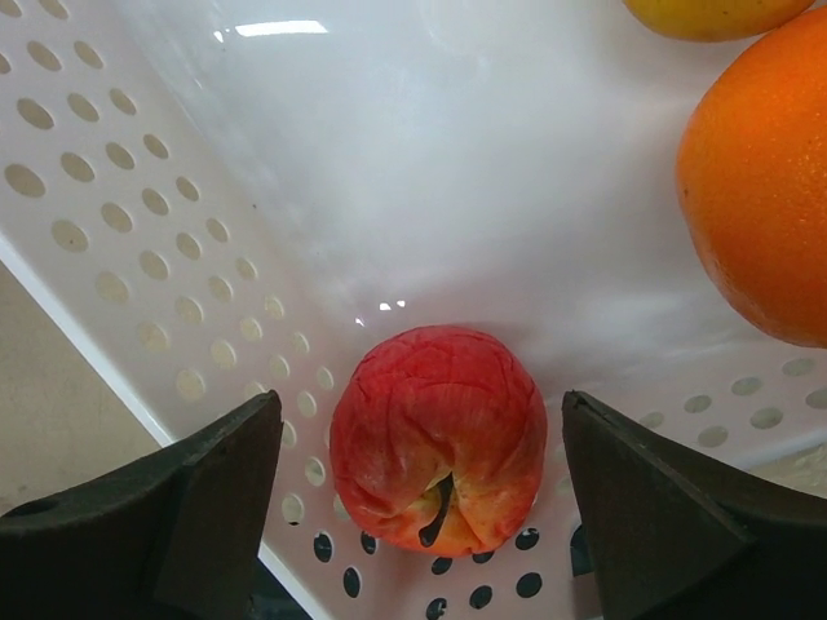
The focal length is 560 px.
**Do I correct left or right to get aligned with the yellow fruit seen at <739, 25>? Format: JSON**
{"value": "right"}

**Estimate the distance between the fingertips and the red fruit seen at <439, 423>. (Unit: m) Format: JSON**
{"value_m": 0.009}

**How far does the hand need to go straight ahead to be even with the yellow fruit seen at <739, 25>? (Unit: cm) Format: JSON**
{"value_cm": 4.2}

